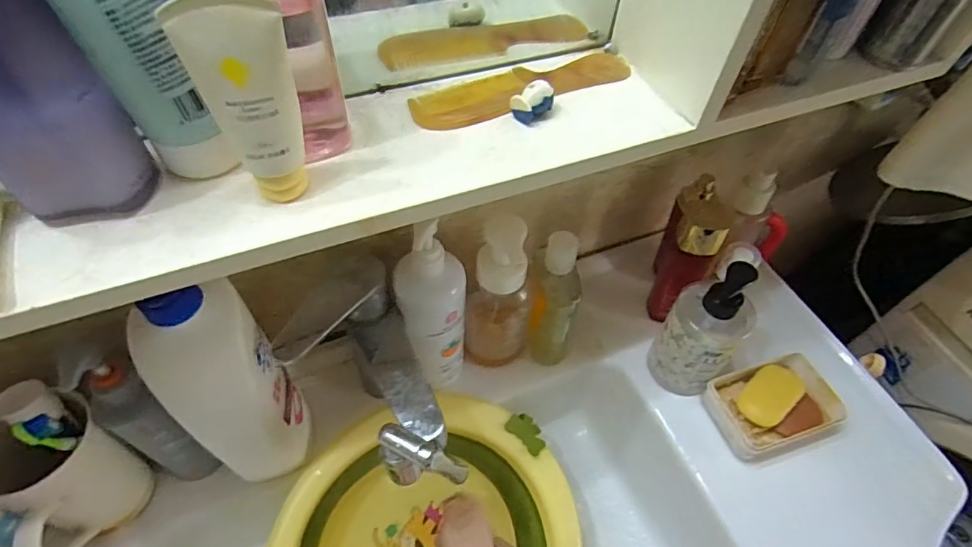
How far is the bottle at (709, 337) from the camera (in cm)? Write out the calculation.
Endpoints: (751, 263), (664, 389)
Real size ~ 14.9 cm
Size in pixels = sqrt((751 - 664)**2 + (389 - 263)**2) = 153 px
Focal length ~ 500 px
Depth = focal length * real size / size in pixels = 500 * 14.9 / 153 = 48.7 cm
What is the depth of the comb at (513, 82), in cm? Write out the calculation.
Endpoints: (413, 118), (624, 59)
Real size ~ 14.9 cm
Size in pixels = sqrt((624 - 413)**2 + (118 - 59)**2) = 219 px
Depth = focal length * real size / size in pixels = 500 * 14.9 / 219 = 34.0 cm
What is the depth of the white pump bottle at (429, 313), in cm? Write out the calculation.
Endpoints: (413, 225), (462, 367)
Real size ~ 13.6 cm
Size in pixels = sqrt((462 - 413)**2 + (367 - 225)**2) = 150 px
Depth = focal length * real size / size in pixels = 500 * 13.6 / 150 = 45.3 cm
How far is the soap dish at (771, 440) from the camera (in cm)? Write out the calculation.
Endpoints: (717, 427), (828, 384)
Real size ~ 12.2 cm
Size in pixels = sqrt((828 - 717)**2 + (427 - 384)**2) = 119 px
Depth = focal length * real size / size in pixels = 500 * 12.2 / 119 = 51.3 cm
